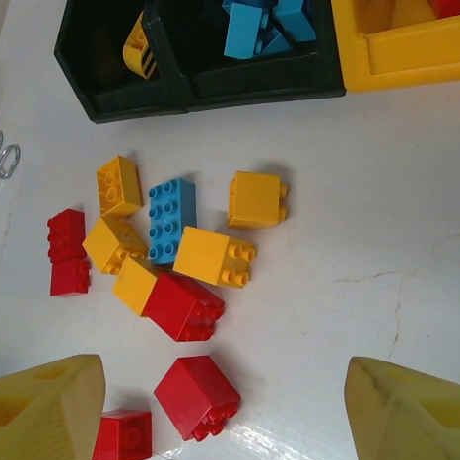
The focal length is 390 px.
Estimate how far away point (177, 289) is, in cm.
25.7
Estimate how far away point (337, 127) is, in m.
0.245
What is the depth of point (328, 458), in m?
0.211
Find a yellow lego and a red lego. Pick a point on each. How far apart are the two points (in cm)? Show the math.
Yellow lego: at (138, 44), depth ≈ 35.1 cm
Red lego: at (197, 394), depth ≈ 23.2 cm
Offset across the image ≈ 27.7 cm
Depth offset = 35.1 − 23.2 = 11.9 cm
Distance = √(offset across the image² + depth offset²) = √(27.7² + 11.9²) = 30.1 cm
